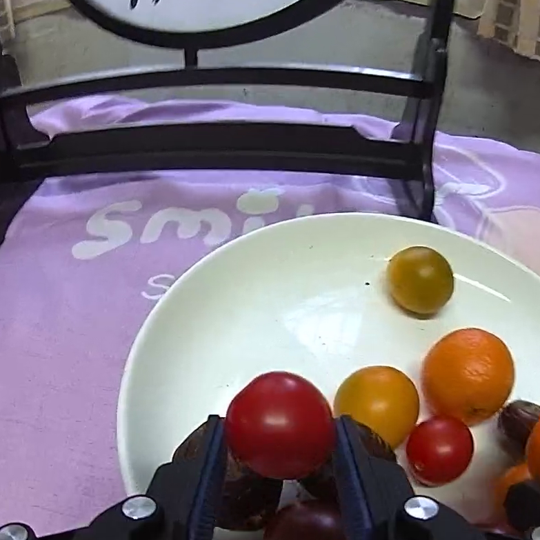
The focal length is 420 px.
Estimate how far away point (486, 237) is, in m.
0.300
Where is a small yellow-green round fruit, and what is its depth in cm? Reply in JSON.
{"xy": [421, 276], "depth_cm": 22.3}
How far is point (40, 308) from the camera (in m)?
0.235
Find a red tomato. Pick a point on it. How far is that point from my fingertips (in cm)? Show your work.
Where the fingertips would meet: pixel (277, 435), depth ≈ 13.1 cm
Red tomato: pixel (278, 429), depth ≈ 10.6 cm
Ahead = object depth - fingertip depth = 10.6 - 13.1 = -2.5 cm
Right of the fingertips ≈ 0.0 cm
Down from the fingertips ≈ -0.8 cm
Distance = sqrt(ahead^2 + right^2 + down^2) = sqrt((-2.5)^2 + 0.0^2 + (-0.8)^2) = 2.6 cm
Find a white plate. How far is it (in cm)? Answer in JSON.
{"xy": [294, 295], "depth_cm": 24.2}
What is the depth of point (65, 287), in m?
0.248
